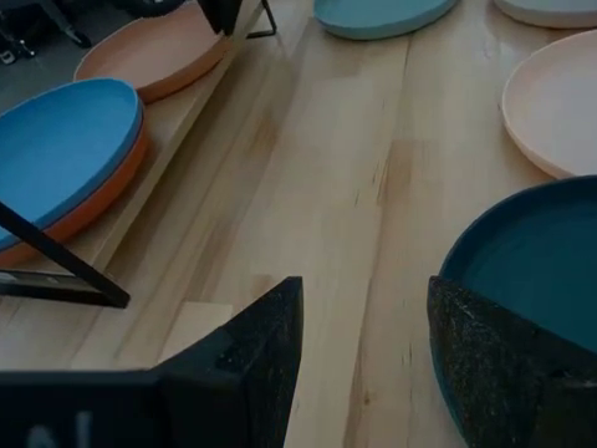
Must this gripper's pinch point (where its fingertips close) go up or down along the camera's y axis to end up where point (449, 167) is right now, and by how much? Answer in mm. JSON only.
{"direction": "up", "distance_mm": 64}

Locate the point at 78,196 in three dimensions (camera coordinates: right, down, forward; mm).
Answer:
(-147, -19, 285)

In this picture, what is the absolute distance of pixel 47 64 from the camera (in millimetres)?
3483

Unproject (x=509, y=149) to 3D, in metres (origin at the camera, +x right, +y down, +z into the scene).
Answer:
(0.163, -0.057, 0.298)

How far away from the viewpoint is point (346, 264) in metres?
0.28

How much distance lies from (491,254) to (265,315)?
201 millimetres

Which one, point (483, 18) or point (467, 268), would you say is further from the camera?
point (483, 18)

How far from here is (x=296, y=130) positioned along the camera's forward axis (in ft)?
1.27

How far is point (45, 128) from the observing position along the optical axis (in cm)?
37.7

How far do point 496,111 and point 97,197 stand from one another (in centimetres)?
32.1

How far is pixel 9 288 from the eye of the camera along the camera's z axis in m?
0.35

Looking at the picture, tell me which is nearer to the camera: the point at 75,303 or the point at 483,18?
the point at 75,303

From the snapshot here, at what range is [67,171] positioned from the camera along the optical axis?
1.087 ft

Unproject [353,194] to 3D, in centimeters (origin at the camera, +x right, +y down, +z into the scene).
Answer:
(4.4, -2.3, 31.3)

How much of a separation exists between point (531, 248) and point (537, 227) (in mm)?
15

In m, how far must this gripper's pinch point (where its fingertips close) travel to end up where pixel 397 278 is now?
0.16

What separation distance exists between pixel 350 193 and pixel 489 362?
25.0 centimetres

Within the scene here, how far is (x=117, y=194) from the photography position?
315mm

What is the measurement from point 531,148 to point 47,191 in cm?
35.7

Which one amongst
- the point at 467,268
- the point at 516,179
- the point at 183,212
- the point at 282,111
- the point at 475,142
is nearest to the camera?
the point at 467,268

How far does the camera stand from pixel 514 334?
69mm

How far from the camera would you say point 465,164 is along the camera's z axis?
11.86 inches

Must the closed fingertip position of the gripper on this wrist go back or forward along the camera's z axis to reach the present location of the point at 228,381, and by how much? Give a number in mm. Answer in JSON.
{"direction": "back", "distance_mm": 53}

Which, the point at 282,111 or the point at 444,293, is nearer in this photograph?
the point at 444,293

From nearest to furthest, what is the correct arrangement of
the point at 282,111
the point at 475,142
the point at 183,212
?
the point at 475,142
the point at 183,212
the point at 282,111

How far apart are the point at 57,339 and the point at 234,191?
0.17 m

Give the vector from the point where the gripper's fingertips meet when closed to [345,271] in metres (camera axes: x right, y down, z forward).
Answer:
(0.012, 0.012, 0.164)
